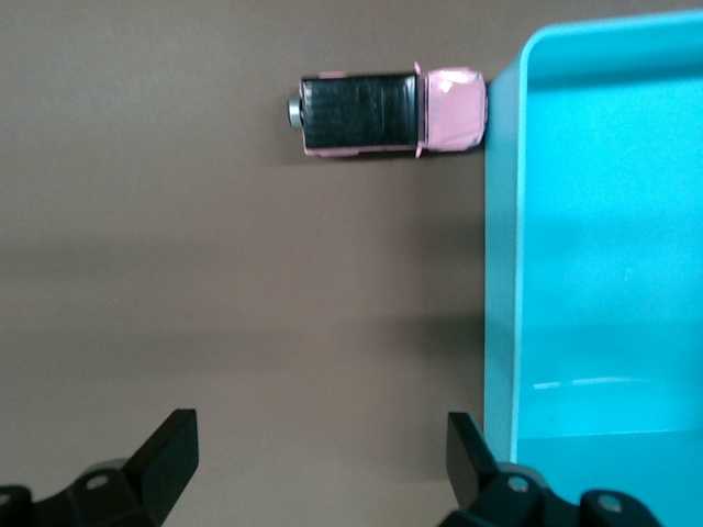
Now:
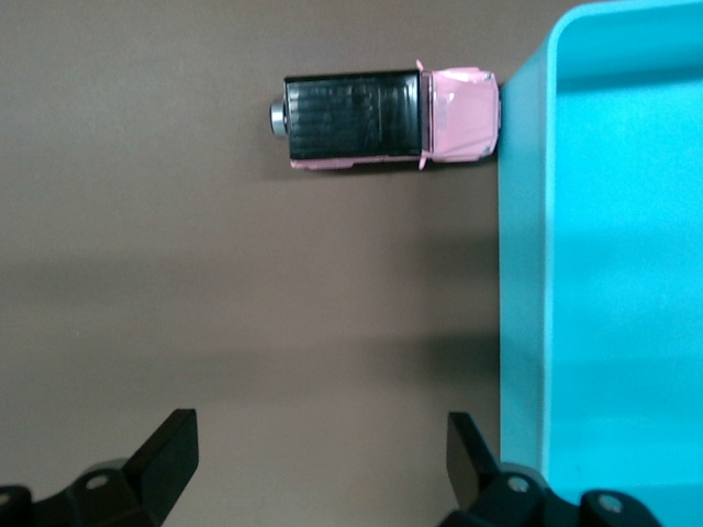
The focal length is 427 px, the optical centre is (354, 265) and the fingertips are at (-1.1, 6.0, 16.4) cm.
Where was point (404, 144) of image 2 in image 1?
[403, 135]
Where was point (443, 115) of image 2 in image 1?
[437, 111]
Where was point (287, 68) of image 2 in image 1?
[301, 66]
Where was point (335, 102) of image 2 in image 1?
[345, 99]
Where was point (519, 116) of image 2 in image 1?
[501, 113]
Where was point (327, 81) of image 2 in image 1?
[338, 82]
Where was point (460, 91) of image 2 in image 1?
[452, 90]
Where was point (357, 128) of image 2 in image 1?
[363, 122]
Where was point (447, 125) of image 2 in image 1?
[440, 119]
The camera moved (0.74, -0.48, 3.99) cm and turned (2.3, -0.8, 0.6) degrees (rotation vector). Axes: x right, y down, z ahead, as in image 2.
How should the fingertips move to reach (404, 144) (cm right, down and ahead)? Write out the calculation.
In image 1: (403, 135)
Lens distortion: small
Without the rotation = (403, 135) rotated by (-2.3, 0.8, -0.6) degrees = (407, 153)
Parallax in y = 153 − 144 = 9 px, too small to triangulate
Depth by eye ≈ 22.8 cm
Right of the camera = (x − centre x) × depth / focal length = (404 − 354) × 22.8 / 427 = 2.7 cm
Down from the camera = (y − centre y) × depth / focal length = (144 − 265) × 22.8 / 427 = -6.5 cm
From the fingertips = (right, down, depth) − fingertips = (2.7, -6.5, 22.8) − (-1.1, 6.0, 16.4) = (3.8, -12.5, 6.4) cm
Is that point where the fingertips would close? no
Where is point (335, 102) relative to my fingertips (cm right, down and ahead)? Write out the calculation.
In image 1: (345, 99)
Lens distortion: small
Without the rotation = (345, 99) rotated by (-2.3, 0.8, -0.6) degrees = (349, 119)
Parallax in y = 119 − 102 = 17 px
Pixels from centre = 119 − 265 = -146 px
Depth = (focal length × move down − pixels from centre × move ahead) / parallax = (427 × (-0.48) − (-146) × 3.99) / 17 = (-204.96 − (-582.54)) / 17 = 377.58 / 17 = 22.2 cm
Right of the camera = (x − centre x) × depth / focal length = (335 − 354) × 22.2 / 427 = -1.0 cm
Down from the camera = (y − centre y) × depth / focal length = (102 − 265) × 22.2 / 427 = -8.5 cm
From the fingertips = (right, down, depth) − fingertips = (-1.0, -8.5, 22.2) − (-1.1, 6.0, 16.4) = (0.1, -14.5, 5.8) cm
Is that point where the fingertips would close? no
